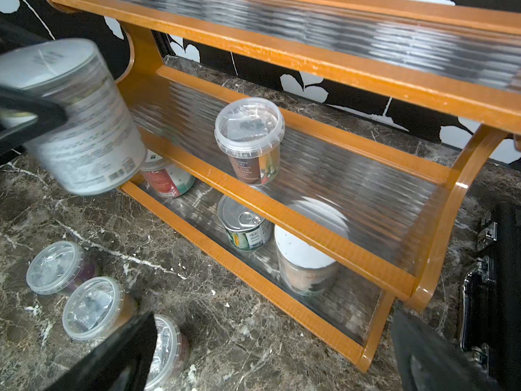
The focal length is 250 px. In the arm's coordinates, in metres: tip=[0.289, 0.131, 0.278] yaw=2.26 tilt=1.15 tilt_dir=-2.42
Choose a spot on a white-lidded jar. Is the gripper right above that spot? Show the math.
White-lidded jar: pixel (250, 126)
Going straight down, the gripper lands at: (290, 376)
Gap right in the image ≈ -0.026 m
Gap up in the image ≈ 0.174 m
Image right, in the arm's axes = (cos(yaw), sin(yaw)) = (cos(2.26), sin(2.26)) = (-0.636, 0.772)
Image up, in the arm's axes = (-sin(yaw), cos(yaw)) = (-0.772, -0.636)
Move = gap right · image right + gap up · image up = -0.026 · (-0.636, 0.772) + 0.174 · (-0.772, -0.636) = (-0.118, -0.131) m
New position = tip + move = (0.289, 0.131) + (-0.118, -0.131) = (0.171, 0.000) m
Length of the move = √((-0.118)² + (-0.131)²) = 0.176 m
Lined up (within 0.02 m)? 0.176 ≥ 0.02, so no
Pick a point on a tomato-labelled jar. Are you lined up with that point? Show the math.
Tomato-labelled jar: pixel (170, 180)
Going straight down, the gripper lands at: (290, 376)
Gap right in the image ≈ -0.192 m
Gap up in the image ≈ 0.249 m
Image right, in the arm's axes = (cos(yaw), sin(yaw)) = (cos(2.26), sin(2.26)) = (-0.636, 0.772)
Image up, in the arm's axes = (-sin(yaw), cos(yaw)) = (-0.772, -0.636)
Move = gap right · image right + gap up · image up = -0.192 · (-0.636, 0.772) + 0.249 · (-0.772, -0.636) = (-0.070, -0.307) m
New position = tip + move = (0.289, 0.131) + (-0.070, -0.307) = (0.219, -0.176) m
Length of the move = √((-0.070)² + (-0.307)²) = 0.315 m
Lined up (within 0.02 m)? 0.315 ≥ 0.02, so no
